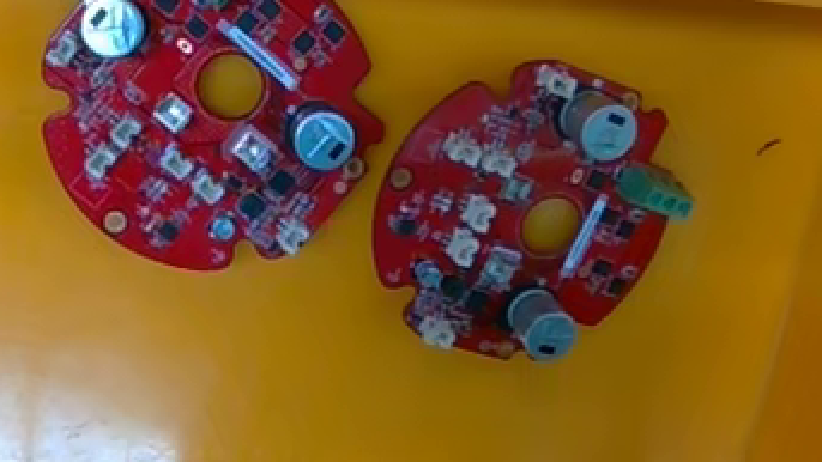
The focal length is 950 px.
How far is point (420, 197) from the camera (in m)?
0.27
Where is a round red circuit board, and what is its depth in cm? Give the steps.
Pixel: (137, 140)
Endpoints: (84, 1), (332, 212)
Size in pixels = √((332 − 84)² + (212 − 1)²) = 326 px
True size ≈ 9.1 cm
Depth = focal length × true size / size in pixels = 950 × 9.1 / 326 = 26.5 cm
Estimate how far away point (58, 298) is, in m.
0.29
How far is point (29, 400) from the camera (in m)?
0.30
